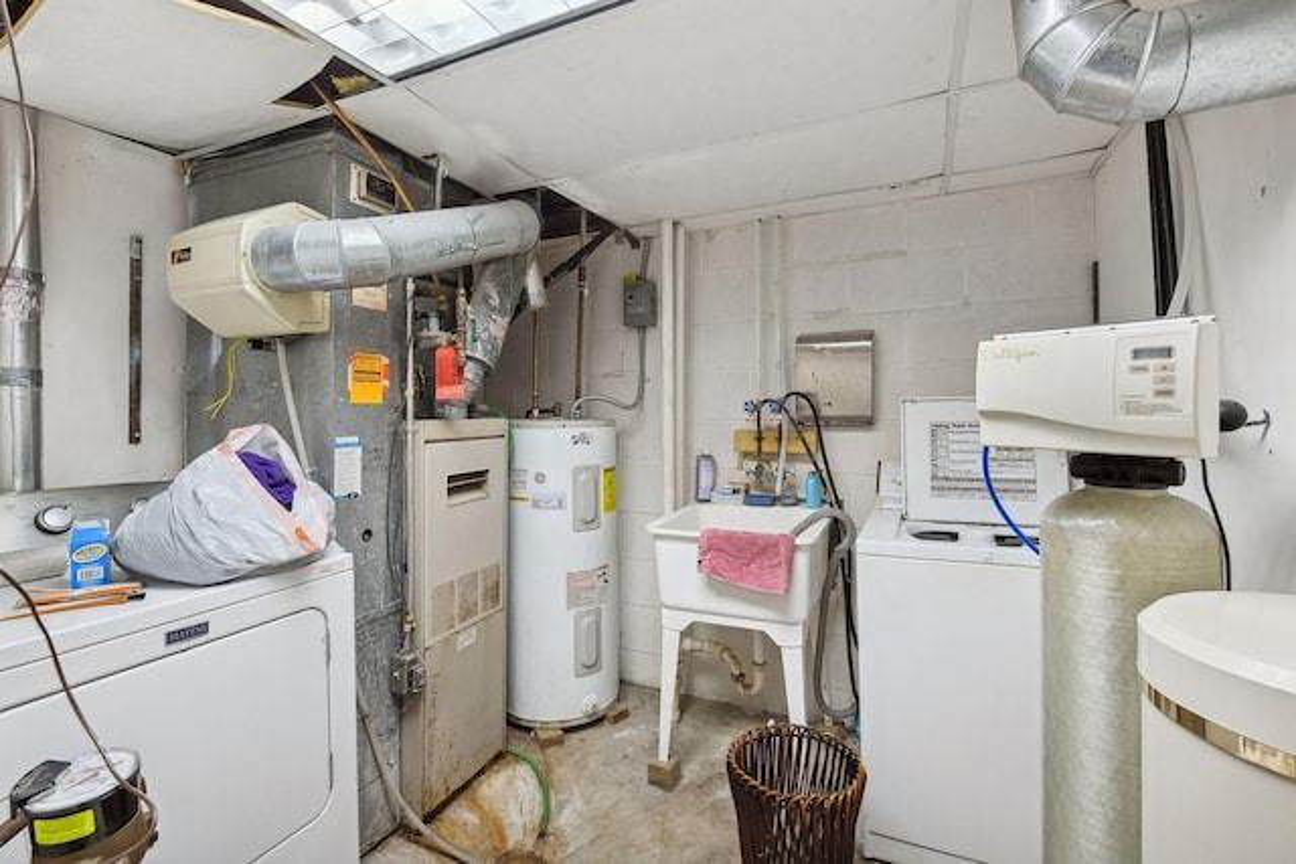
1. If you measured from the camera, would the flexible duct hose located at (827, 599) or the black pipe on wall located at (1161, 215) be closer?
black pipe on wall
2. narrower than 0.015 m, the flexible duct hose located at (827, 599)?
Nope.
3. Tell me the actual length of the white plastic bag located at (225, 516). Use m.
0.49
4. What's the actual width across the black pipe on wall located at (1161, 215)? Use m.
0.05
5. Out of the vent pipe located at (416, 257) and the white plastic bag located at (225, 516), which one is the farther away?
vent pipe
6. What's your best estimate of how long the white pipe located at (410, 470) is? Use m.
1.14
